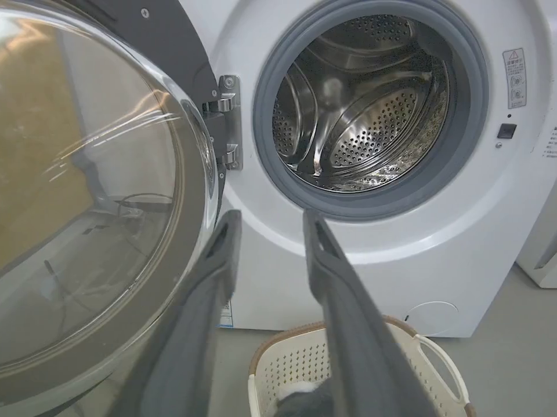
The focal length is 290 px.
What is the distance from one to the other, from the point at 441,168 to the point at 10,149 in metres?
0.510

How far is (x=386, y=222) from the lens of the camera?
0.485 metres

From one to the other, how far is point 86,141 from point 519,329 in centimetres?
91.6

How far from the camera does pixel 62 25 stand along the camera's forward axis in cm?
16.7

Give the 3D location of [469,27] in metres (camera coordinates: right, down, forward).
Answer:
(0.240, -0.229, 0.338)

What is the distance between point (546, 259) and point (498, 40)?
2.292 feet

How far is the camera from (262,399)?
437mm

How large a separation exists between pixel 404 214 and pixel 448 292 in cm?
19.6

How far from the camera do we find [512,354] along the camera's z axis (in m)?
0.602

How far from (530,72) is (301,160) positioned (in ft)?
1.794

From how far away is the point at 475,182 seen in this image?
441 millimetres

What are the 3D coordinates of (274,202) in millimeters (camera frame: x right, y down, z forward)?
(-9, -9, 478)

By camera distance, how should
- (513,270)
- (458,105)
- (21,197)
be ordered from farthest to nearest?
(513,270) > (458,105) > (21,197)

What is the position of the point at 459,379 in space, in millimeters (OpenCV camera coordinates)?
(257, 244, 393)

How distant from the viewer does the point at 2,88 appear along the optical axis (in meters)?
0.177

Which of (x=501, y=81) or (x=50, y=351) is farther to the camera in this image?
(x=501, y=81)

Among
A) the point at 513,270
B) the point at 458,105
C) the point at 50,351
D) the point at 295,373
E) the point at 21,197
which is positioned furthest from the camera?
the point at 513,270

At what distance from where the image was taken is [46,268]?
0.244 meters

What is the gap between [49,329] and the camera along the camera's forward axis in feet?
0.856

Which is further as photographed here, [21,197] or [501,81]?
[501,81]

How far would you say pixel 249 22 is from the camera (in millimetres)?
350

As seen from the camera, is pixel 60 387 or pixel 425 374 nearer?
pixel 60 387

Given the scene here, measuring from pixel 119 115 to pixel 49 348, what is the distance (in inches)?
9.14
